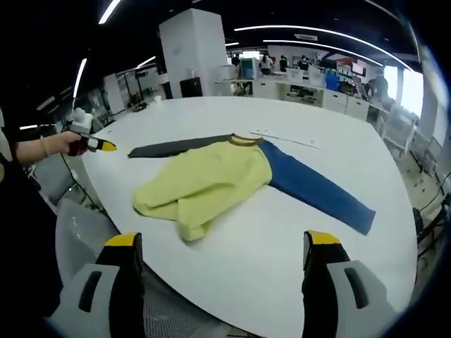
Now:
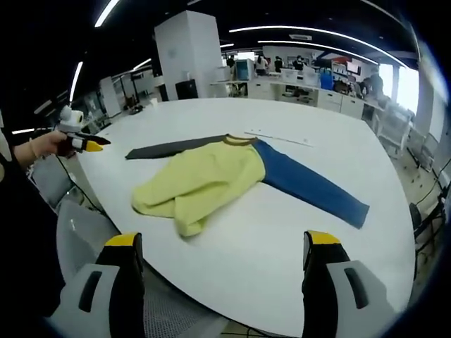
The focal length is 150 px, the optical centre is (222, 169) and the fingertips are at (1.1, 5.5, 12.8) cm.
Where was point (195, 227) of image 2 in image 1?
[198, 231]
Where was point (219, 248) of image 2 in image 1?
[223, 253]
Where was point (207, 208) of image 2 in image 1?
[211, 212]
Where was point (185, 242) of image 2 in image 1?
[187, 246]
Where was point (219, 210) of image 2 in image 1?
[224, 214]
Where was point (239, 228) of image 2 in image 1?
[244, 233]
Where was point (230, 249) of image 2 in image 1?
[234, 254]
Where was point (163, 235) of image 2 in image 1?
[165, 238]
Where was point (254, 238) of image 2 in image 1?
[258, 243]
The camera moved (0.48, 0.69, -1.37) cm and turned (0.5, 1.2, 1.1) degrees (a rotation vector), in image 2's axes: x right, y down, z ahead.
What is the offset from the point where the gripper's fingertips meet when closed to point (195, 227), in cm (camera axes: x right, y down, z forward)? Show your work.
In image 1: (198, 231)
Lens distortion: small
Corrected for the turn = (198, 231) rotated by (-0.5, -1.2, -1.1) degrees = (196, 233)
Disparity in y = 233 - 227 = 6 px, too small to triangulate
Depth by eye: about 28.3 cm
Right of the camera: about -5.4 cm
Down from the camera: about 11.6 cm
From the fingertips = (right, down, depth) - fingertips = (-5.4, 11.6, 28.3) - (1.1, 5.5, 12.8) = (-6.5, 6.1, 15.5) cm
Between the fingers? no
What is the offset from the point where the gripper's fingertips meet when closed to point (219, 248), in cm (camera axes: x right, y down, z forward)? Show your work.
In image 1: (223, 253)
Lens distortion: too large to triangulate
Depth by eye: about 26.0 cm
Right of the camera: about -0.6 cm
Down from the camera: about 15.1 cm
From the fingertips = (right, down, depth) - fingertips = (-0.6, 15.1, 26.0) - (1.1, 5.5, 12.8) = (-1.7, 9.6, 13.2) cm
Between the fingers? no
